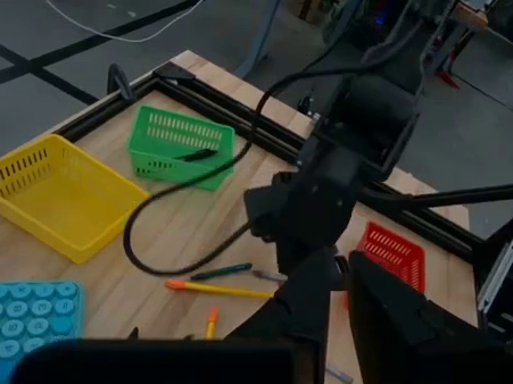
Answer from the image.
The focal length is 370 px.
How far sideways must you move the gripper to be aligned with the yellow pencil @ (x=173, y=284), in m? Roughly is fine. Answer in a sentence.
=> The off-center distance of the yellow pencil @ (x=173, y=284) from the gripper centerline is 0.18 metres left.
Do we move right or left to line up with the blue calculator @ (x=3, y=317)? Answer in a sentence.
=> To center on the blue calculator @ (x=3, y=317), the arm must translate left.
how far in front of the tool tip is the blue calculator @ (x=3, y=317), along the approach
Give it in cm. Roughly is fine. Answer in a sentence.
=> Projected onto the approach axis, the distance from the fingertips to the blue calculator @ (x=3, y=317) comes to 19 centimetres.
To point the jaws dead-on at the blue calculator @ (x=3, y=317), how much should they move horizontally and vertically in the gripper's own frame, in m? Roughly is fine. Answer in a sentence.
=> In the gripper's frame, pointing the fingers straight at the blue calculator @ (x=3, y=317) calls for a shift of 0.30 metres left and 0.16 metres down.
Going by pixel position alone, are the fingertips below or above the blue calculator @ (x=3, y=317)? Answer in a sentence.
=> In the camera image, the fingertips are above the blue calculator @ (x=3, y=317).
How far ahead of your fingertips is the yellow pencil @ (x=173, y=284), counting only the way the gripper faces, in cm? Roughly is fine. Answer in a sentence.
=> Counting only the direction the gripper points, the yellow pencil @ (x=173, y=284) is ahead of the jaw tips by 30 centimetres.
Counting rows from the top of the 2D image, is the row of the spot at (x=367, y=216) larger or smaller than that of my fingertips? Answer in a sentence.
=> The row number is smaller for the spot at (x=367, y=216).
